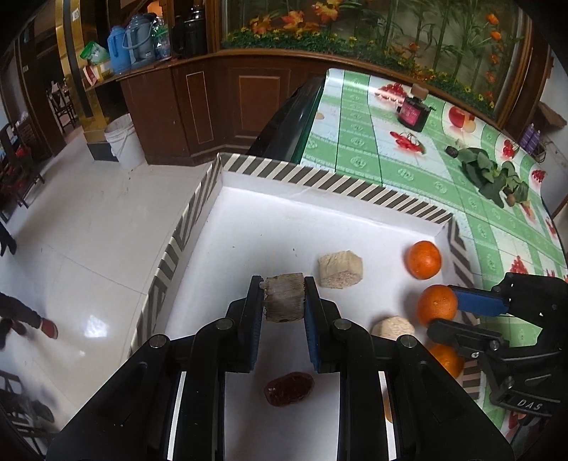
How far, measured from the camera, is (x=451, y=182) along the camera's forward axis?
251 millimetres

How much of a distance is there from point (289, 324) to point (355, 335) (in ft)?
0.221

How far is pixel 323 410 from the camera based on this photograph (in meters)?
0.100

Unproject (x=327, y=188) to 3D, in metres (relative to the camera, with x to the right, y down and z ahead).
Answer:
(0.037, -0.035, 0.172)

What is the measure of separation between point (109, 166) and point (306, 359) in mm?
2020

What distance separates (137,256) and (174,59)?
1.091 metres

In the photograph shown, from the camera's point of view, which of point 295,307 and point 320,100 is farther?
point 320,100

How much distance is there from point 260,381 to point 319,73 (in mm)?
1190

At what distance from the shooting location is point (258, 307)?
0.307ft

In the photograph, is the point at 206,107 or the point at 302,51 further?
the point at 206,107

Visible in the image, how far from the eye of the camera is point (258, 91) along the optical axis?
101.8 centimetres

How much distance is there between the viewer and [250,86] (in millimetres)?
998

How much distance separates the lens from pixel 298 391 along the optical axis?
97 millimetres

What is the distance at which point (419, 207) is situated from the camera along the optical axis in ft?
0.546

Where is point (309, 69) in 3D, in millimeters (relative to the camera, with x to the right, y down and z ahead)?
(137, -812, 866)

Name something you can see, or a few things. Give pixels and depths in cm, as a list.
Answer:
- green checked fruit-print cloth [408, 167]: 25.7 cm
- dark pink bottle [414, 112]: 30.7 cm
- dark red dried fruit [289, 387]: 9.7 cm
- beige block [340, 270]: 13.1 cm
- brownish-grey block [285, 299]: 10.7 cm
- white bucket [124, 142]: 116.0 cm

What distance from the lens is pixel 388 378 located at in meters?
0.060

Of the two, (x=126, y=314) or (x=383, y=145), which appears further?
(x=126, y=314)
